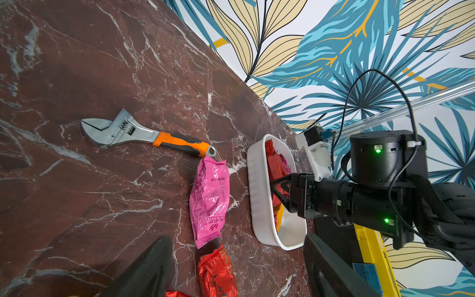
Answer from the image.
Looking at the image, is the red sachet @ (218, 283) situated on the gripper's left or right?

left

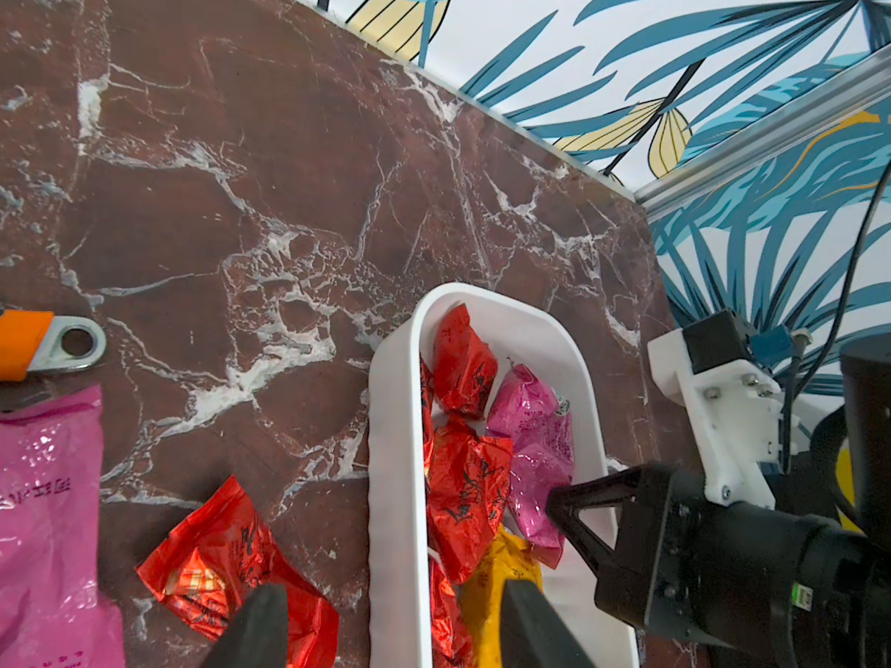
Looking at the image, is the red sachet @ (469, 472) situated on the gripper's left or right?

right

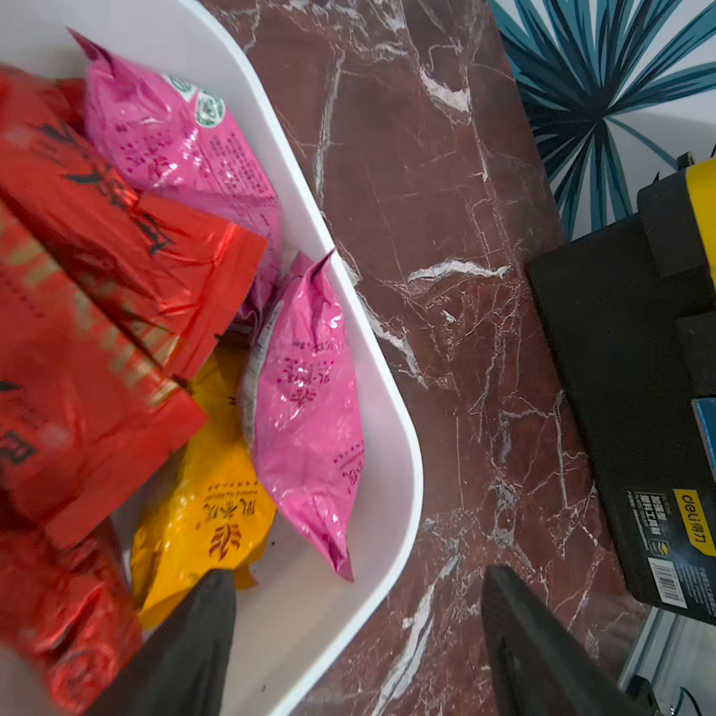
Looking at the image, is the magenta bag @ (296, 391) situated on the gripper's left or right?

left

